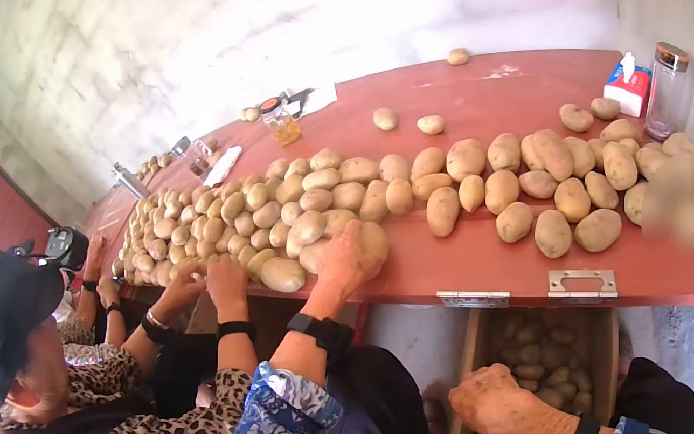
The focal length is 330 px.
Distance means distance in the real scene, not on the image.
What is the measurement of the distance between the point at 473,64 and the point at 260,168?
2.209 ft

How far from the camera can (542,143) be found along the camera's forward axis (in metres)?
0.437

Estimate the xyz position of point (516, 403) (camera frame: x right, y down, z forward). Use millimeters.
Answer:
(150, 168, 237)

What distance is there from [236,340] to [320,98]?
80.8 cm

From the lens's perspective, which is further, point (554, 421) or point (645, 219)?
point (645, 219)

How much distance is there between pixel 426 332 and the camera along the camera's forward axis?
80.6 centimetres

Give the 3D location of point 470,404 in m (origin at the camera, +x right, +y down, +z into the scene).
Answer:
(0.122, 0.192, 0.284)

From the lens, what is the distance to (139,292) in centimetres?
135.1

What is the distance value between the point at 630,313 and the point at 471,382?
24.54 inches

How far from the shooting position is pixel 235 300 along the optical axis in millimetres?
501

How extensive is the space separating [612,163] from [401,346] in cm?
66.5

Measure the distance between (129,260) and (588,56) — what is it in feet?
4.708

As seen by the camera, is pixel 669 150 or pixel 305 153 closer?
pixel 669 150

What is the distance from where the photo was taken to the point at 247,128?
116.2 centimetres

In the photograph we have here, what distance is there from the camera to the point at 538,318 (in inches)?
26.43

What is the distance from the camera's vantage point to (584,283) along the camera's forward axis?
0.350 m

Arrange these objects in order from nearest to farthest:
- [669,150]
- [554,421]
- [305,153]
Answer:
1. [554,421]
2. [669,150]
3. [305,153]

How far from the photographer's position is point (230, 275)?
1.730ft

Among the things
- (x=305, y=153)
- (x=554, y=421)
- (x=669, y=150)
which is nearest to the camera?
(x=554, y=421)

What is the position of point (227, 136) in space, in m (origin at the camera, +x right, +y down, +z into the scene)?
(-0.479, -0.327, 1.235)

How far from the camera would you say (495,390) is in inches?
10.52

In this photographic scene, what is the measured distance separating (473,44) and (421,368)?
35.22 inches
